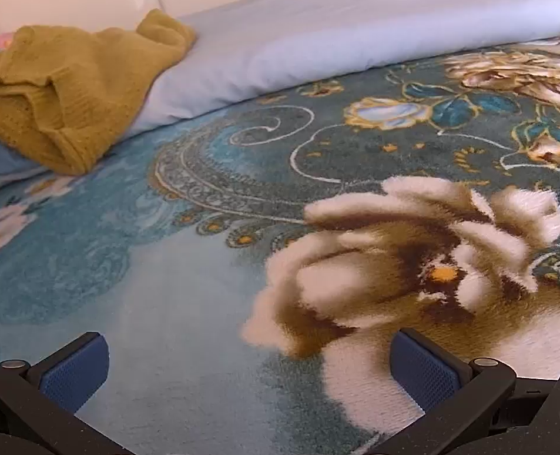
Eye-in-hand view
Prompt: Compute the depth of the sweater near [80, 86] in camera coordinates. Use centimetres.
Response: 40.8 centimetres

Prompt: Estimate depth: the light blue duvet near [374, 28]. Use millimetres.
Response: 434 millimetres

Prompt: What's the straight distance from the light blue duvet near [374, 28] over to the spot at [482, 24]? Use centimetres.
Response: 14.0 centimetres

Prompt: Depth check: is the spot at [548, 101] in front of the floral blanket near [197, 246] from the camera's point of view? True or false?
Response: false

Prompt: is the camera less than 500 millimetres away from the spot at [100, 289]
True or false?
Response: true

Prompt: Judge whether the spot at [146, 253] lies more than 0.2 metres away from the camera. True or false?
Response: true

